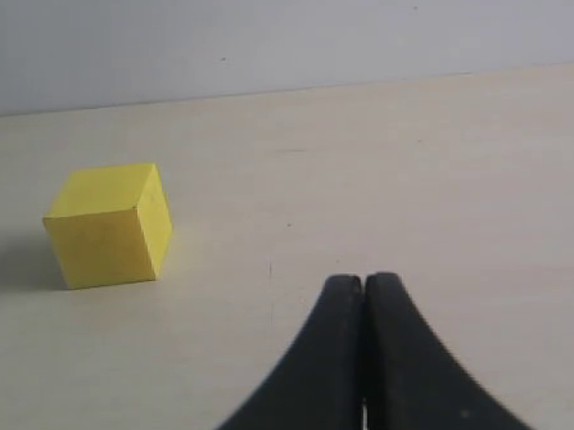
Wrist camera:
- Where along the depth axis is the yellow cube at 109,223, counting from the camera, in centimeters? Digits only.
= 39.3
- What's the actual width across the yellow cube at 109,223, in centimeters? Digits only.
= 8.0
